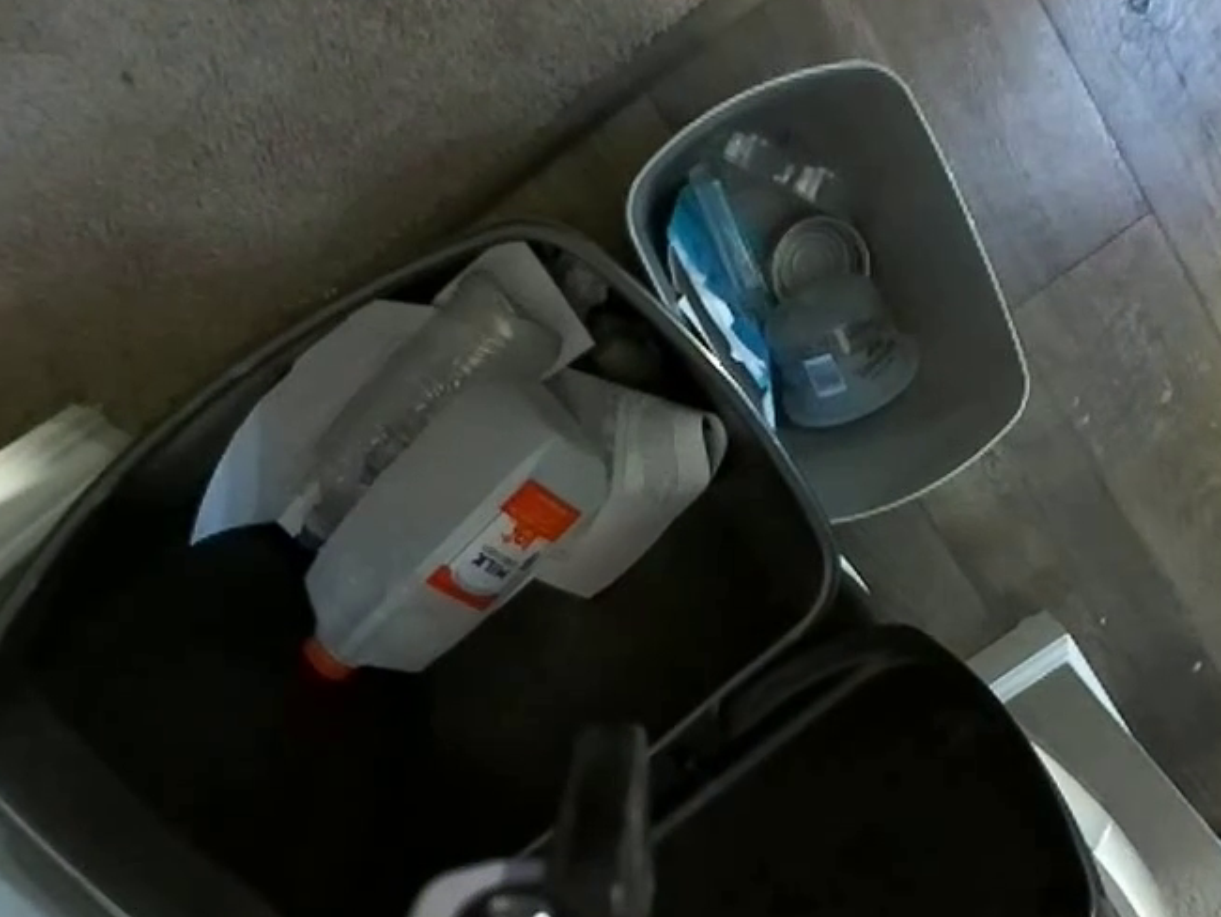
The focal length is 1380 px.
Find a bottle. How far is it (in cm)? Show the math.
Location: (485, 495)
Edge pixels: (313, 669), (567, 409)
Apparent size = √((567 − 313)² + (669 − 409)²) = 363 px
Physical size ≈ 26.2 cm
Depth = focal length × physical size / apparent size = 1380 × 26.2 / 363 = 99.6 cm
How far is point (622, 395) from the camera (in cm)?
96.9
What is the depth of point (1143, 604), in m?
1.356
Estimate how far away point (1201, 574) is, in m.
1.353
